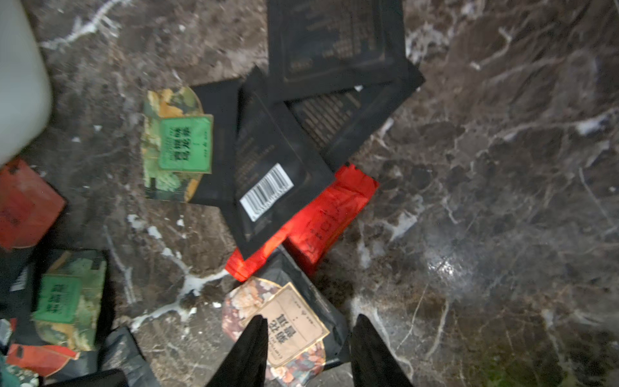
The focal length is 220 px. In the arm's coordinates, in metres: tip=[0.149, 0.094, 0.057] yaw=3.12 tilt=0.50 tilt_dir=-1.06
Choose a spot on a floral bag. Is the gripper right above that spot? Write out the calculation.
Floral bag: pixel (294, 330)
Going straight down, the gripper lands at: (328, 276)
Offset right in the image ≈ -0.019 m
Offset up in the image ≈ -0.030 m
Image right, in the arm's axes = (cos(yaw), sin(yaw)) = (cos(3.12), sin(3.12)) = (-1.000, 0.022)
Image up, in the arm's axes = (-sin(yaw), cos(yaw)) = (-0.022, -1.000)
Move = offset right × image right + offset up × image up = -0.019 × (-1.000, 0.022) + (-0.030) × (-0.022, -1.000) = (0.020, 0.030) m
Goal = tip + move = (0.149, 0.094) + (0.020, 0.030) = (0.169, 0.124) m
Distance to move = √(0.020² + 0.030²) = 0.036 m
Lined up (within 0.02 m)? 0.036 ≥ 0.02, so no
